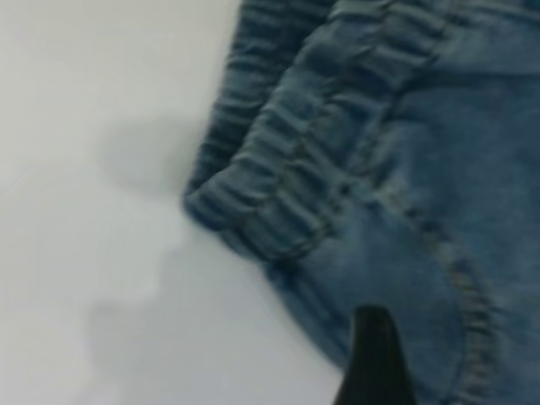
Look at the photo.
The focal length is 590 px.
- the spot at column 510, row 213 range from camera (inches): 9.5
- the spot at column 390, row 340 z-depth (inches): 4.2
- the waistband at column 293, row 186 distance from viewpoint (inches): 8.6
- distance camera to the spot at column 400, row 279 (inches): 9.2
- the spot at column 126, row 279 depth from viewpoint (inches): 9.3
